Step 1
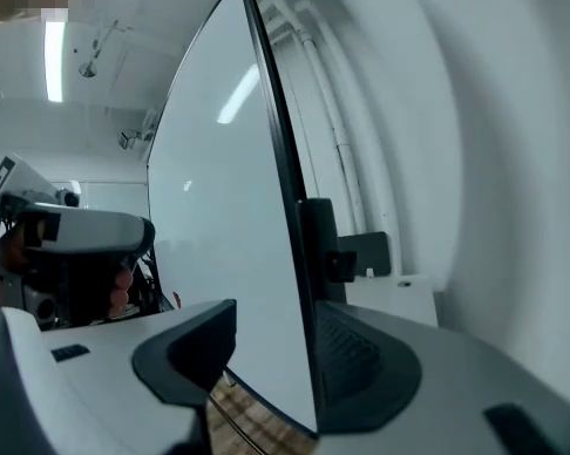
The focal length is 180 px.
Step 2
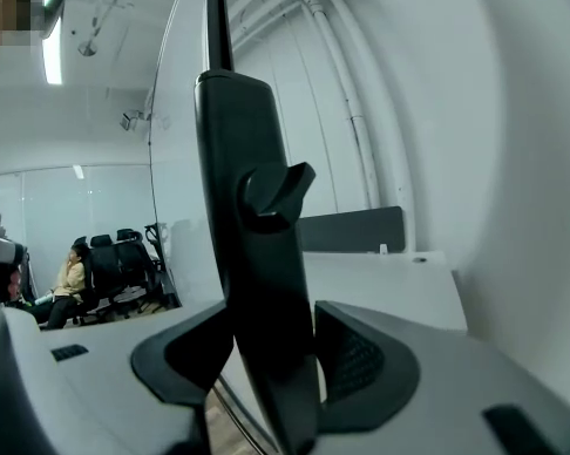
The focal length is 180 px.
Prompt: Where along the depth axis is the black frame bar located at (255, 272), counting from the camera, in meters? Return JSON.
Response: {"value_m": 0.083}

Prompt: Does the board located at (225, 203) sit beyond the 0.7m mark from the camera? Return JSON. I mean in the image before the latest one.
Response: {"value": false}

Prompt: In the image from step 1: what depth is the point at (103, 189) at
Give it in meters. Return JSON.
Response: {"value_m": 2.144}

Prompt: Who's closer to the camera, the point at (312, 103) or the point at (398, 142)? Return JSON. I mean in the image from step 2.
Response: {"value": "point at (398, 142)"}

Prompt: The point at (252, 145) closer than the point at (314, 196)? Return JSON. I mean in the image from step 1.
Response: {"value": true}

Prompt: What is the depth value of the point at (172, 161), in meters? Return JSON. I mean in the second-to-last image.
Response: {"value_m": 0.515}

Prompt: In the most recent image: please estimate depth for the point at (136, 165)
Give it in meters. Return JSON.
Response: {"value_m": 2.441}

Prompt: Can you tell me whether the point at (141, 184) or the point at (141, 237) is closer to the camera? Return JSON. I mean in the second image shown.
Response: {"value": "point at (141, 237)"}

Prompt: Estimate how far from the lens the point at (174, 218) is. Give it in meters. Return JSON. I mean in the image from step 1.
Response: {"value_m": 0.568}

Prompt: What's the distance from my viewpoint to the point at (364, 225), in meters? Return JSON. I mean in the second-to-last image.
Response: {"value_m": 1.158}

